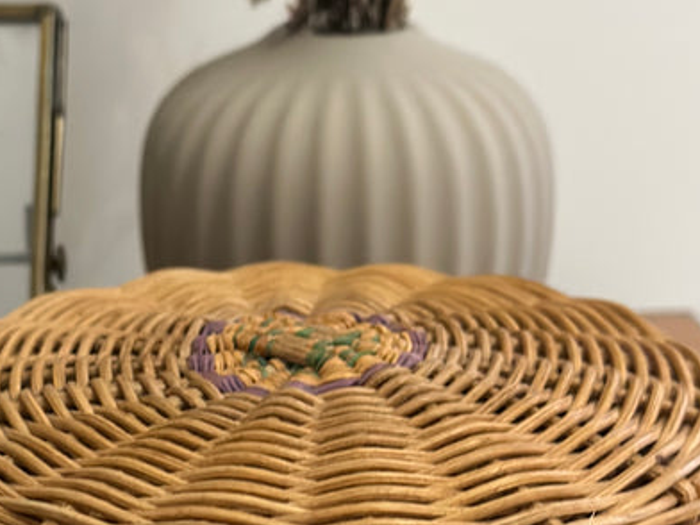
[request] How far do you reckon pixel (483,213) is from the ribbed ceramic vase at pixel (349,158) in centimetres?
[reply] 5.9 centimeters
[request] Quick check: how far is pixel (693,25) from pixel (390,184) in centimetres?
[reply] 27.8 centimeters
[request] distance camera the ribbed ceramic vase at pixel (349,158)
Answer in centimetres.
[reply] 83.0 centimeters
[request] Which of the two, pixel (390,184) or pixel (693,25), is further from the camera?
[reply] pixel (693,25)
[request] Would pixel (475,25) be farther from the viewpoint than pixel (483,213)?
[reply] yes
